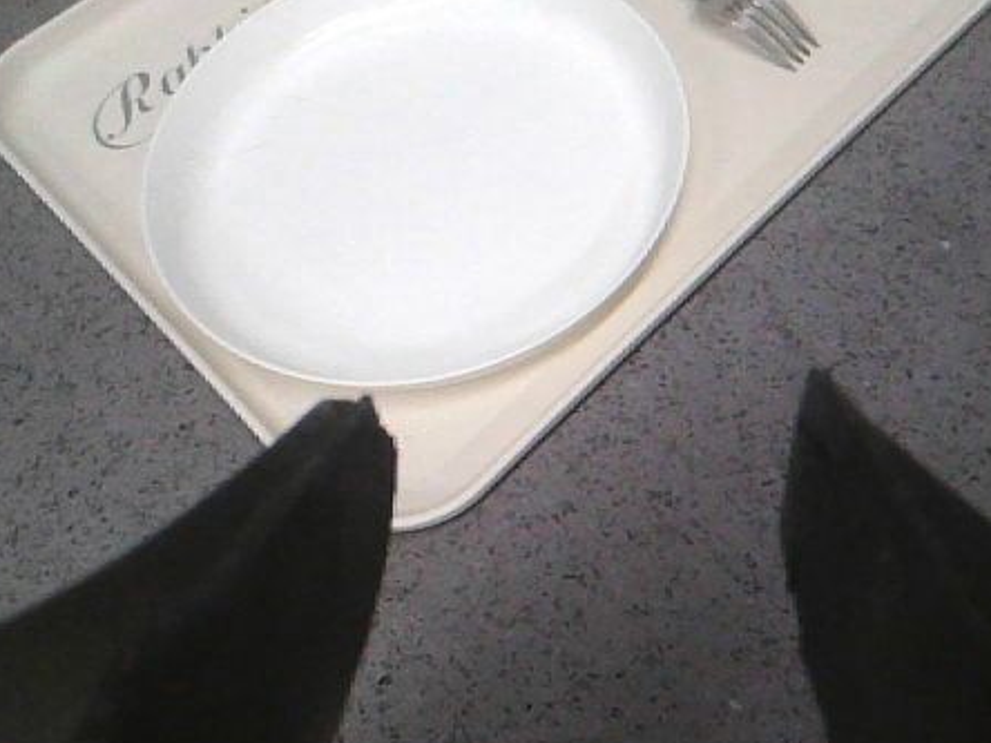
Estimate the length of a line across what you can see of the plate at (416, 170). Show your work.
Physical size ≈ 18.0 cm
Edges: (146, 190), (686, 145)
Size in the image = √((686 - 146)² + (190 - 145)²) = 542 px
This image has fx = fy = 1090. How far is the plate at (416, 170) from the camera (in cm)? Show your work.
Depth = focal length · physical size / size in the image = 1090 · 18.0 / 542 = 36.2 cm
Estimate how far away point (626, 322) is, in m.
0.338
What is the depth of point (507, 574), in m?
0.302
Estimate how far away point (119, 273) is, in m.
0.358
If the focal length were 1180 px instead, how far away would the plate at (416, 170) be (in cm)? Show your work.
Depth = focal length · physical size / size in the image = 1180 · 18.0 / 542 = 39.2 cm
